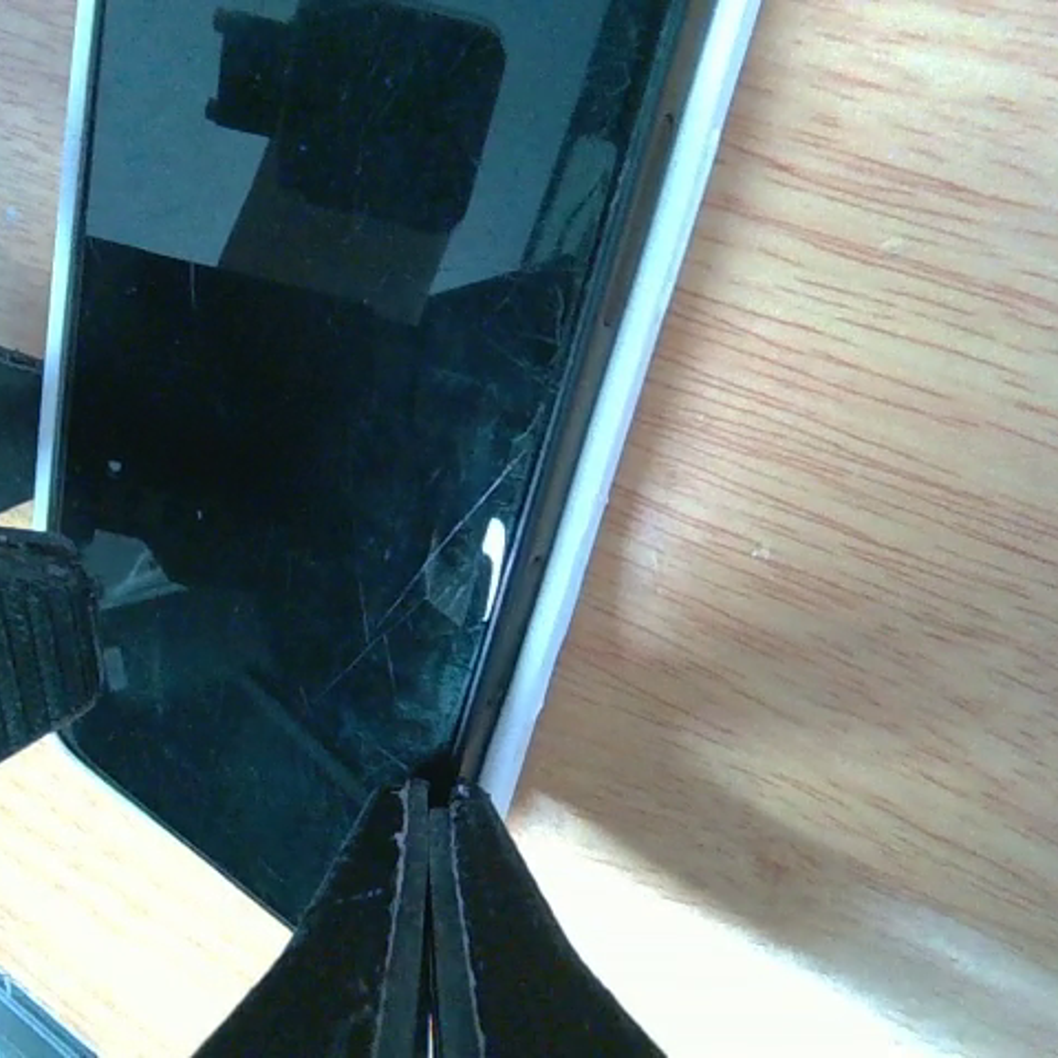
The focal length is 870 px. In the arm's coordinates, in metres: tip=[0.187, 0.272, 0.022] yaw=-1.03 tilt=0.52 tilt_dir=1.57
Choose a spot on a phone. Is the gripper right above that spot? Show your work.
Phone: pixel (373, 236)
Where the gripper would land: (429, 830)
Offset right in the image ≈ -0.008 m
Offset up in the image ≈ 0.063 m
Image right, in the arm's axes = (cos(yaw), sin(yaw)) = (cos(-1.03), sin(-1.03)) = (0.515, -0.857)
Image up, in the arm's axes = (-sin(yaw), cos(yaw)) = (0.857, 0.515)
Move = offset right * image right + offset up * image up = -0.008 * (0.515, -0.857) + 0.063 * (0.857, 0.515) = (0.050, 0.039) m
Goal = tip + move = (0.187, 0.272) + (0.050, 0.039) = (0.237, 0.311) m
Distance to move = sqrt(0.050^2 + 0.039^2) = 0.063 m
Lined up (within 0.02 m)? 0.063 >= 0.02, so no
